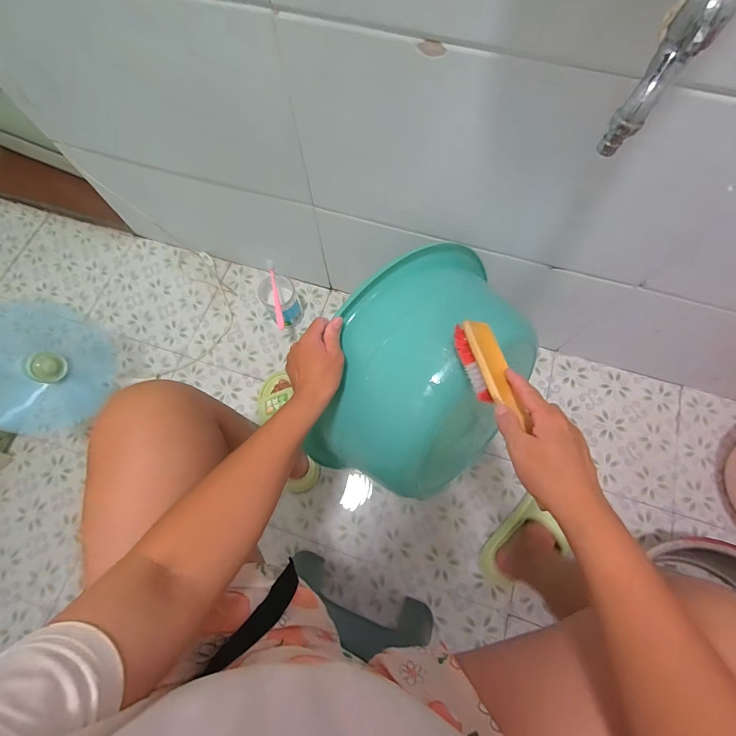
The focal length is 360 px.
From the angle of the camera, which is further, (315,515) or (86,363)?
(86,363)

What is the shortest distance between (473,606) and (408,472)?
43.9 cm

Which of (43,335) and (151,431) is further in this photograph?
(43,335)

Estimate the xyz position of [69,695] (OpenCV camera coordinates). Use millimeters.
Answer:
(-153, 167, 182)

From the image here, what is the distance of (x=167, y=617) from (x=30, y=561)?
0.885 m

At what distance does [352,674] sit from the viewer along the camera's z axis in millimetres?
274

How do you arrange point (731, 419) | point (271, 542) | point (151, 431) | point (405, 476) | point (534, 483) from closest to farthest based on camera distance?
point (534, 483) → point (151, 431) → point (405, 476) → point (271, 542) → point (731, 419)

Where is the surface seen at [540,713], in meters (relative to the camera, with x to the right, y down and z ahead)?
(0.153, 0.306, 0.315)

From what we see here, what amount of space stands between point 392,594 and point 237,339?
27.33 inches

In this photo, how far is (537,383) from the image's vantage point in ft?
2.862

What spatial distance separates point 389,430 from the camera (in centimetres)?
48.0

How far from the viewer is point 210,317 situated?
37.07 inches

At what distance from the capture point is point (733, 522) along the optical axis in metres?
0.779

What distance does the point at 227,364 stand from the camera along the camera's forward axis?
0.914 m

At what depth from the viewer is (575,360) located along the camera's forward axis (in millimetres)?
899

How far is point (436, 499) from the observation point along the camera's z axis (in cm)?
77.8

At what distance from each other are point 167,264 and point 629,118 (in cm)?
104.7

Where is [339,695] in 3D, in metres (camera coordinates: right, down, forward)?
(-0.021, 0.233, 0.252)

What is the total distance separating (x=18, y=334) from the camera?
3.079 feet

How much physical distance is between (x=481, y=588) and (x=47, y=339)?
121.2cm

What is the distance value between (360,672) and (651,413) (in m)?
0.907

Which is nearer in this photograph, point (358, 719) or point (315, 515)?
point (358, 719)

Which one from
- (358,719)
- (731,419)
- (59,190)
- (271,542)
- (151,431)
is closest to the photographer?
(358,719)
